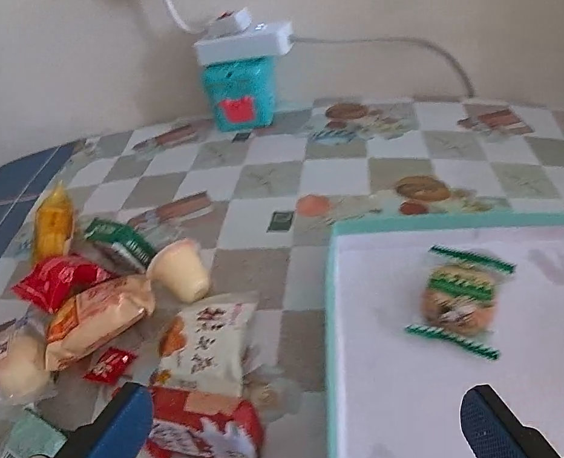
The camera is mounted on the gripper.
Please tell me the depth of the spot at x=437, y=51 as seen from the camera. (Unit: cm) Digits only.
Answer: 42.2
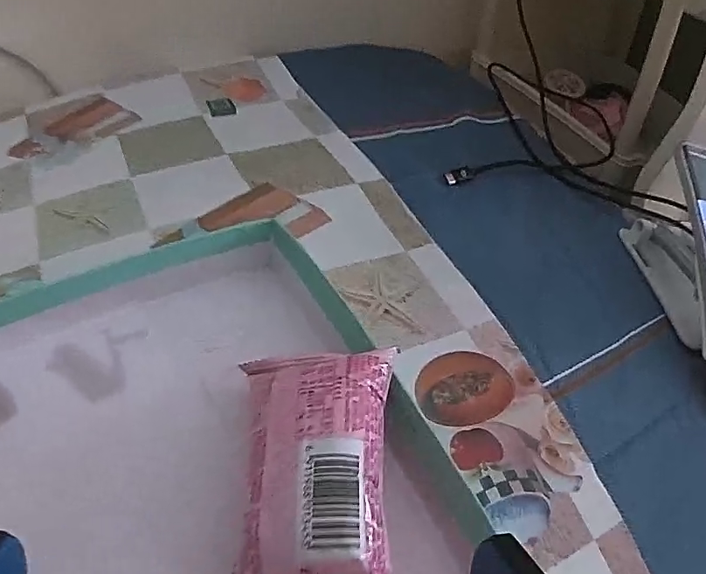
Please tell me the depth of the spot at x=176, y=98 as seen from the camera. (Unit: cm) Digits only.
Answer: 39.8
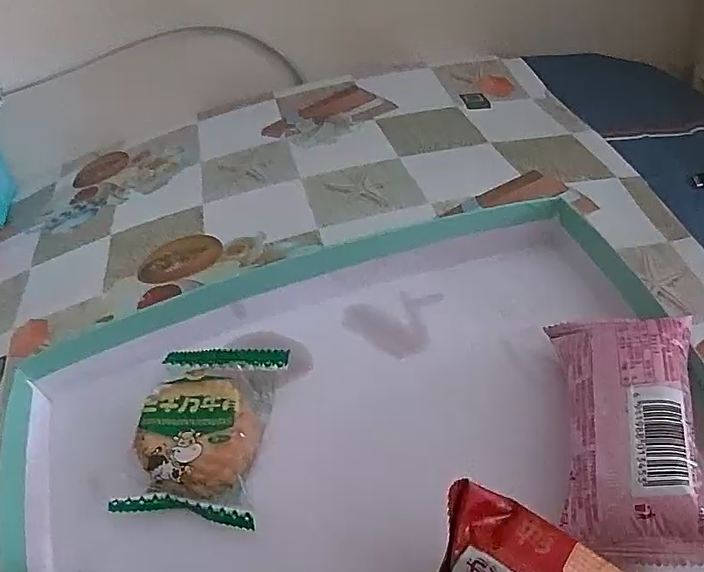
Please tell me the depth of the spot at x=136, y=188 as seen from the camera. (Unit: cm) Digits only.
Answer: 38.4
